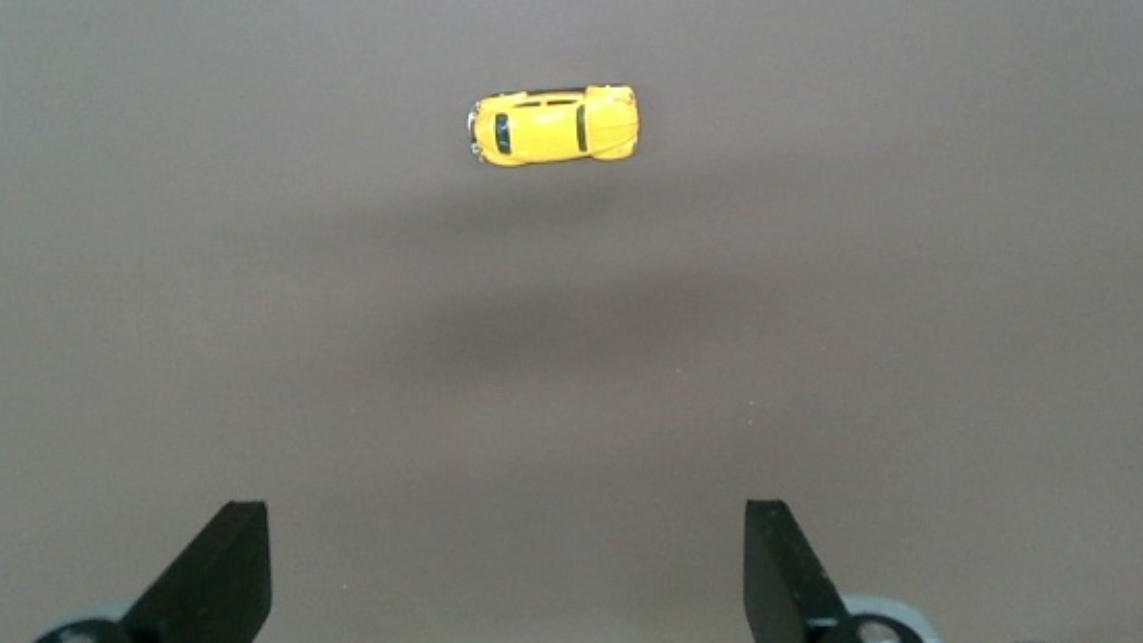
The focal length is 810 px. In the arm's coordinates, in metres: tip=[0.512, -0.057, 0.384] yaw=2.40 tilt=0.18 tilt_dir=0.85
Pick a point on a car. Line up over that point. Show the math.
Car: at (554, 125)
Spot straight below the gripper: (540, 154)
Error right in the image ≈ 0.009 m
Error up in the image ≈ 0.018 m
Image right, in the arm's axes = (cos(yaw), sin(yaw)) = (cos(2.40), sin(2.40)) = (-0.737, 0.675)
Image up, in the arm's axes = (-sin(yaw), cos(yaw)) = (-0.675, -0.737)
Move = error right * image right + error up * image up = 0.009 * (-0.737, 0.675) + 0.018 * (-0.675, -0.737) = (-0.019, -0.007) m
Target = tip + move = (0.512, -0.057) + (-0.019, -0.007) = (0.493, -0.064) m
Distance to move = sqrt((-0.019)^2 + (-0.007)^2) = 0.02025 m
Lined up to begin with (within 0.02 m)? 0.02025 >= 0.02, so no
